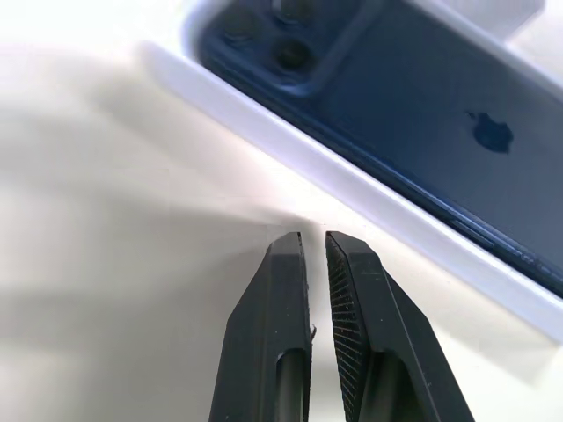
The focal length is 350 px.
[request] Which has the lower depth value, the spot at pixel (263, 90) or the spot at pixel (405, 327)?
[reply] the spot at pixel (405, 327)
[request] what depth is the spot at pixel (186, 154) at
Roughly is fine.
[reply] 10 cm
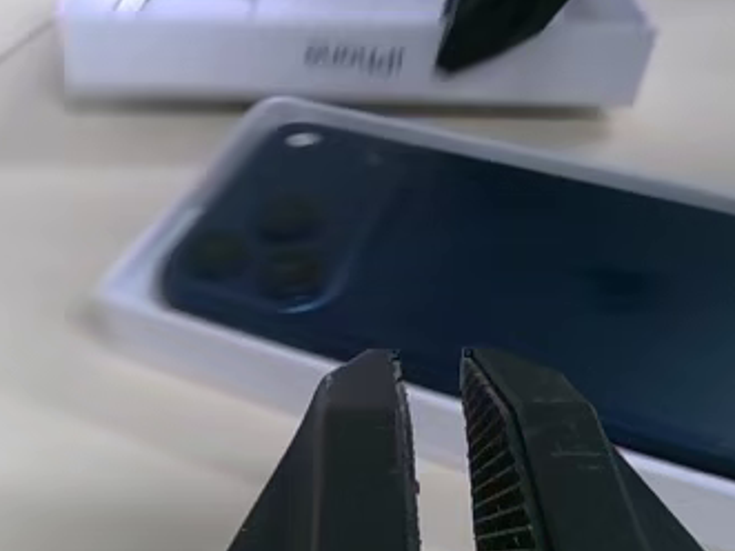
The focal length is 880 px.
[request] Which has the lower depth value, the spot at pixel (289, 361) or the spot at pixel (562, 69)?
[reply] the spot at pixel (289, 361)
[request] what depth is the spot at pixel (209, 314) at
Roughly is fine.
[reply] 20 cm
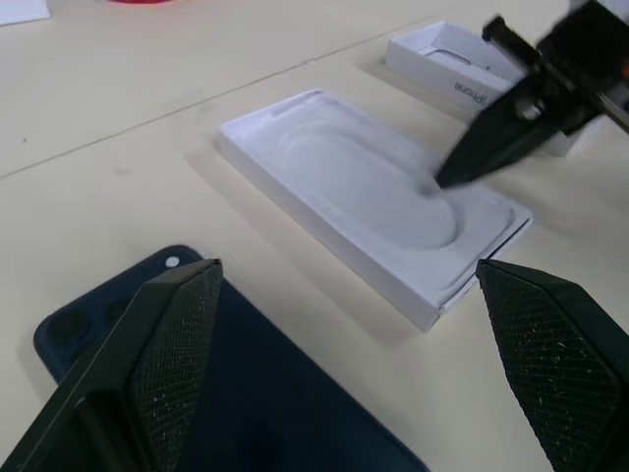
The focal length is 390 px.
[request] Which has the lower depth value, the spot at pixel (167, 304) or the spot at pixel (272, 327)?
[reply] the spot at pixel (167, 304)
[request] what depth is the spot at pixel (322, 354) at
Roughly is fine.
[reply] 17 cm
